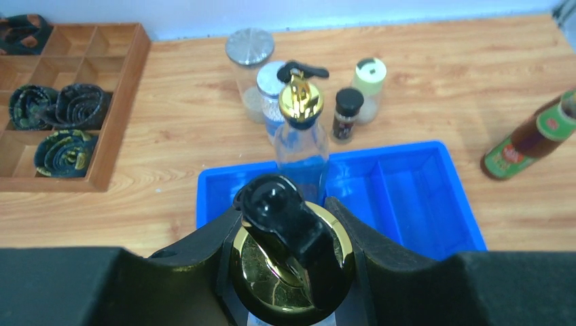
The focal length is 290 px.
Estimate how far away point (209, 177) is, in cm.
40.1
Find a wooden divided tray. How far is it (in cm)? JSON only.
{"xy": [94, 53], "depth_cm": 57.9}
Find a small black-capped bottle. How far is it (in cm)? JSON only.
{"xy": [348, 95], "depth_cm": 42.6}
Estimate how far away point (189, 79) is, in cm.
58.3
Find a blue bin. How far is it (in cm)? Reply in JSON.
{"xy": [394, 183], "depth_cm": 47.3}
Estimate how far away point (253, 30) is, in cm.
41.8
